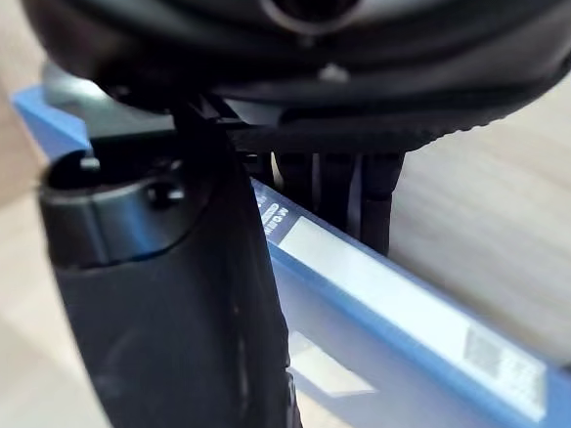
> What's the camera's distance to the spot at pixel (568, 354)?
158 millimeters
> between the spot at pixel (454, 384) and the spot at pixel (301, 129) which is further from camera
the spot at pixel (454, 384)
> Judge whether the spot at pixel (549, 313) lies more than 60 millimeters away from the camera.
yep
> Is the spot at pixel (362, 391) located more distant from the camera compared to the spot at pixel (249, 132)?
yep
